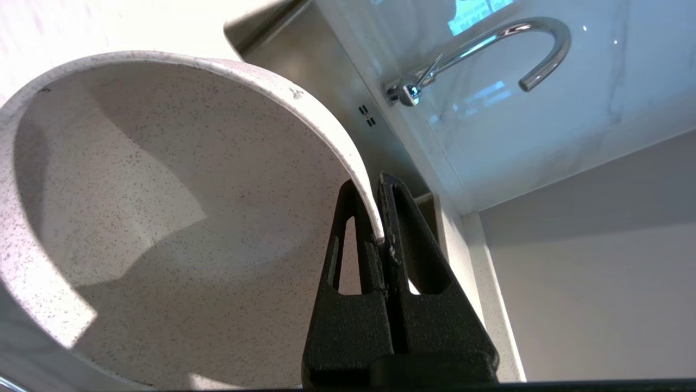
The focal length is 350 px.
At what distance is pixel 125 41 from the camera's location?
10.30 inches

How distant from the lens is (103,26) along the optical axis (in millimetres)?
249

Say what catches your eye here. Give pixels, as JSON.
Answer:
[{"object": "faucet", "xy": [513, 30]}]

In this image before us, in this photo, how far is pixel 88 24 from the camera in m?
0.240
